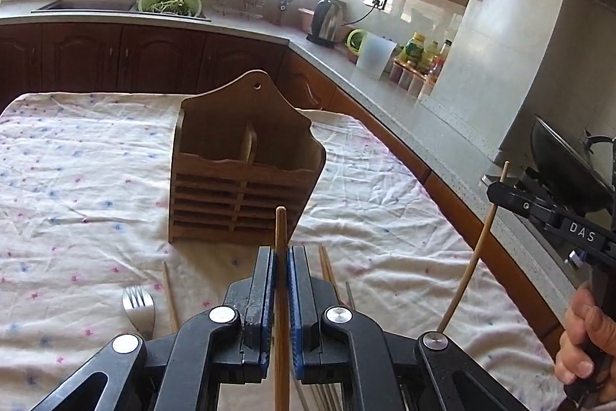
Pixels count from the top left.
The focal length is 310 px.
which direction does the wooden utensil holder at x=246, y=156 need to be dragged to reach the flower-print cloth at x=59, y=218, right or left?

left

With respect to the chopstick at x=491, y=211, is the flower-print cloth at x=59, y=218 on the right or the left as seen in the photo?

left

Does the wooden utensil holder at x=246, y=156 measure more than 10 centimetres in width? Yes or no?

yes

The flower-print cloth at x=59, y=218 won't move. To reach it, does the wooden utensil holder at x=246, y=156 go up or down in the image?

down

